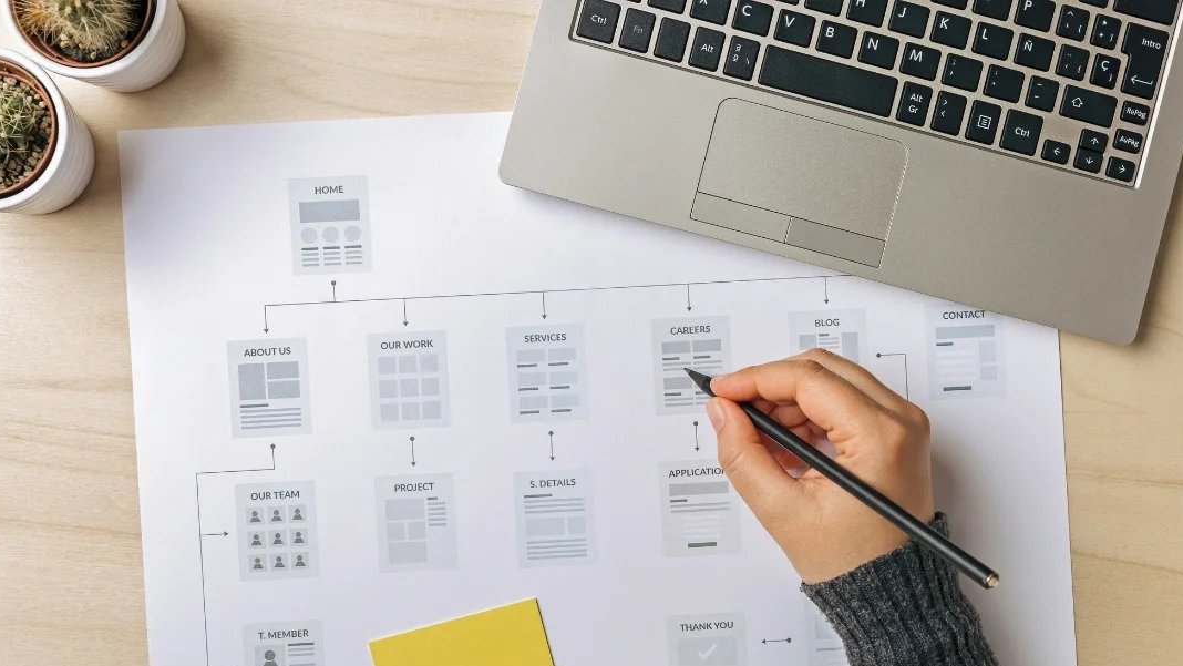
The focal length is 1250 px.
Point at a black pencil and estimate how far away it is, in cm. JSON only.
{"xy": [863, 492], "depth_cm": 52.1}
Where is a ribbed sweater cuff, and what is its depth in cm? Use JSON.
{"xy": [898, 607], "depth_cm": 54.7}
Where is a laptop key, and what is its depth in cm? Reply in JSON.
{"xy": [827, 81], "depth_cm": 54.8}
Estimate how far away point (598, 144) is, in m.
0.56
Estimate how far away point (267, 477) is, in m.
0.58
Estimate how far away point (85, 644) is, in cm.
58.3
